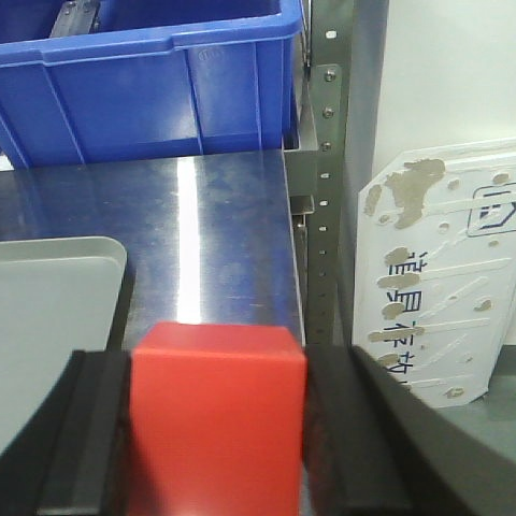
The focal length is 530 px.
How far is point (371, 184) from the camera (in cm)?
83.2
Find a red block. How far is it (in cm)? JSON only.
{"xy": [216, 407], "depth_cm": 9.9}
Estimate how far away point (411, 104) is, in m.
0.756
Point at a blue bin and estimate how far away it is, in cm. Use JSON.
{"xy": [177, 77], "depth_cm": 50.9}
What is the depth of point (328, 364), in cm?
10.4
